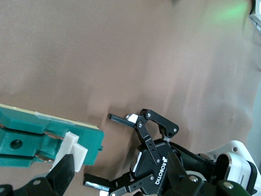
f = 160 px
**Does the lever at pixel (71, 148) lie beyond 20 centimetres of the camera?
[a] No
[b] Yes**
a

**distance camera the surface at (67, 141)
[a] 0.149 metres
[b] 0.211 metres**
a

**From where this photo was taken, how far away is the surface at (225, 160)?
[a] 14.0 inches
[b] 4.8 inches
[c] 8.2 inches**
c

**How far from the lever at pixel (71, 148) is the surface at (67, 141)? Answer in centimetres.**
0.8 centimetres

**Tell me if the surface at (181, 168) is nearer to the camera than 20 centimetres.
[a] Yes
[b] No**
a

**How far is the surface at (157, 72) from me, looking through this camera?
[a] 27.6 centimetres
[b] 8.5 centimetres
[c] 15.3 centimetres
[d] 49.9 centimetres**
a

